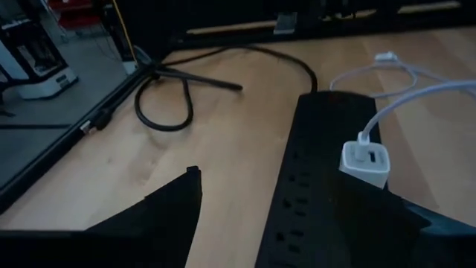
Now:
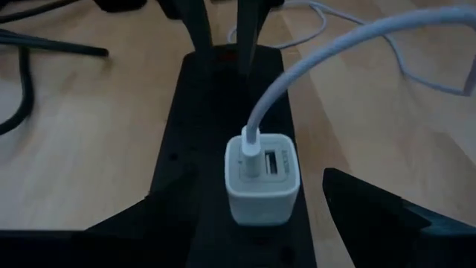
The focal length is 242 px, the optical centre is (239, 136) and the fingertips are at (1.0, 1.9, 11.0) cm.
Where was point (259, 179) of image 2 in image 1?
[364, 163]
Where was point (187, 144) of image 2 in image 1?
[304, 150]
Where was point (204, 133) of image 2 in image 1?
[317, 146]
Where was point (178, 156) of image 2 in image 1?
[299, 157]
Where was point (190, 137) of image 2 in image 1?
[306, 146]
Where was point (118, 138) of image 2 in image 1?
[249, 144]
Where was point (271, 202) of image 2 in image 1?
[371, 175]
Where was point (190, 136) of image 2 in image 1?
[306, 146]
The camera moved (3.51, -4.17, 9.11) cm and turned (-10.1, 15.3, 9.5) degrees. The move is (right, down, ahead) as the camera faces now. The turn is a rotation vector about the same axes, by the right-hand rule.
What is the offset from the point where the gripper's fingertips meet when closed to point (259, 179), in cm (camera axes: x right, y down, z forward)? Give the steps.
Same point in image 1: (364, 163)
Lens distortion: small
Corrected for the turn = (364, 163) rotated by (10.1, -15.3, -9.5) degrees = (290, 106)
Parallax in y = 106 − 179 = -73 px
Pixels from centre = 106 − 136 = -30 px
Depth = (focal length × move down − pixels from centre × move ahead) / parallax = (242 × (-4.17) − (-30) × 9.11) / (-73) = (-1009.14 − (-273.3)) / (-73) = -735.84 / (-73) = 10.1 cm
Right of the camera = (x − centre x) × depth / focal length = (259 − 239) × 10.1 / 242 = 0.8 cm
Down from the camera = (y − centre y) × depth / focal length = (179 − 136) × 10.1 / 242 = 1.8 cm
Offset = (right, down, depth) − fingertips = (0.8, 1.8, 10.1) − (1.0, 1.9, 11.0) = (-0.2, -0.1, -0.9) cm
Between the fingers? yes
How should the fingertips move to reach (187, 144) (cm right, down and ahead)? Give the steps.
Same point in image 1: (304, 150)
Lens distortion: small
Corrected for the turn = (304, 150) rotated by (10.1, -15.3, -9.5) degrees = (236, 102)
Parallax in x = 236 − 187 = 49 px
Pixels from centre = 236 − 239 = -3 px
Depth = (focal length × move right − pixels from centre × move ahead) / parallax = (242 × 3.51 − (-3) × 9.11) / 49 = (849.42 − (-27.33)) / 49 = 876.75 / 49 = 17.9 cm
Right of the camera = (x − centre x) × depth / focal length = (187 − 239) × 17.9 / 242 = -3.8 cm
Down from the camera = (y − centre y) × depth / focal length = (144 − 136) × 17.9 / 242 = 0.6 cm
Offset = (right, down, depth) − fingertips = (-3.8, 0.6, 17.9) − (1.0, 1.9, 11.0) = (-4.8, -1.3, 6.9) cm
Between the fingers? no
